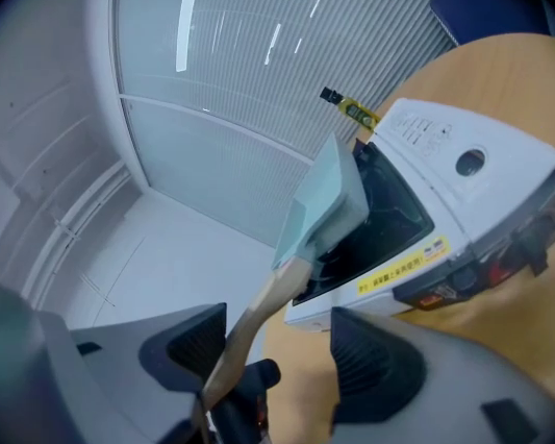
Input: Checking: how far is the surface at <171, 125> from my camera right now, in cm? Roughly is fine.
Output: ~88 cm
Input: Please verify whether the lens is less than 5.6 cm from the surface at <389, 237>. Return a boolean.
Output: false
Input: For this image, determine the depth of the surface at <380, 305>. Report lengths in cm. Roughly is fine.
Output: ~12 cm
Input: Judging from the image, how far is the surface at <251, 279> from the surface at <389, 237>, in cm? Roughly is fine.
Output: ~160 cm
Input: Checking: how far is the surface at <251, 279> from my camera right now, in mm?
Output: ~1556 mm
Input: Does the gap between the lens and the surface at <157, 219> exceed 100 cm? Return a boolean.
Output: true
